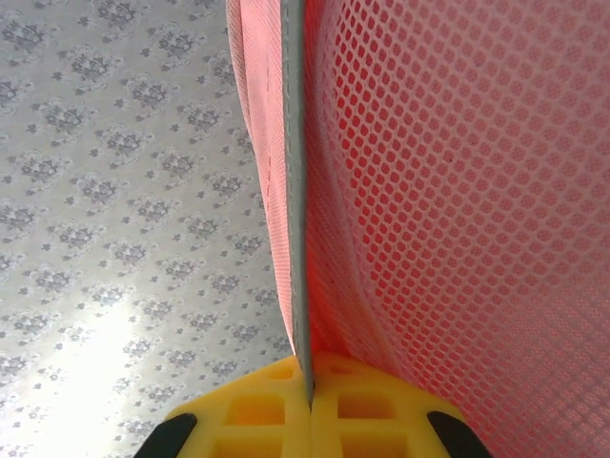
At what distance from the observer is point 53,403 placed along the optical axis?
675 millimetres

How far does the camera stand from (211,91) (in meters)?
0.601

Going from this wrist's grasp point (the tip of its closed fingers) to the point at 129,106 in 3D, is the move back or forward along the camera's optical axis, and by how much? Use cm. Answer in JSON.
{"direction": "forward", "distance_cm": 48.2}

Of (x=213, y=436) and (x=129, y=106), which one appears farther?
(x=129, y=106)

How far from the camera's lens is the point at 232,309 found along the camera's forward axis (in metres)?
0.717

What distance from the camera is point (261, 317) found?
2.426 feet

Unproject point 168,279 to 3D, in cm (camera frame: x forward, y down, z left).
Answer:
(66.8, 8.9, 24.8)

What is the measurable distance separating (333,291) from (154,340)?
27.20 inches

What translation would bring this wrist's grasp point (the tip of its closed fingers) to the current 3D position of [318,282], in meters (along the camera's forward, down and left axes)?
(0.003, -0.022, -0.002)

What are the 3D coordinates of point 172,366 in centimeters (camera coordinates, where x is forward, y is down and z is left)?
(71.8, 26.6, 26.1)

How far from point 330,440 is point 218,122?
617mm

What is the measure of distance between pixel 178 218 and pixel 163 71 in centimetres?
23.6

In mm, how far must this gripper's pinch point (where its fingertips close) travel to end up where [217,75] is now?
595

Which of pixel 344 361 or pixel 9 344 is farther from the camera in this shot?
pixel 9 344

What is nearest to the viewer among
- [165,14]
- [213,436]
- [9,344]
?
[213,436]

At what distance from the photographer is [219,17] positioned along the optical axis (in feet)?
1.883

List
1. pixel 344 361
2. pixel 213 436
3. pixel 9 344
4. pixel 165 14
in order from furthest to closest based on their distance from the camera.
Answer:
pixel 9 344
pixel 165 14
pixel 344 361
pixel 213 436

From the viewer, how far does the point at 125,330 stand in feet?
2.208

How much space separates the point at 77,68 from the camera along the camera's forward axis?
543 millimetres

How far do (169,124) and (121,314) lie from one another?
34.6 centimetres

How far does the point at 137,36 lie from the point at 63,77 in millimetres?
124

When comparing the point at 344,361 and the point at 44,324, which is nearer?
the point at 344,361

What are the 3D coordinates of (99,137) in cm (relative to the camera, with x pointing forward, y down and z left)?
(57.6, -14.3, 32.3)

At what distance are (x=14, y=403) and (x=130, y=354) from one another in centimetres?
20.7

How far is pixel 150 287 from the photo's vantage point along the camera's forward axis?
663mm

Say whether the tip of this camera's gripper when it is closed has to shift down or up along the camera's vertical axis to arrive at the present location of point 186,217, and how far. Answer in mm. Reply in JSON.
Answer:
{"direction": "up", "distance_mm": 57}

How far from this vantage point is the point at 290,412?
0.064m
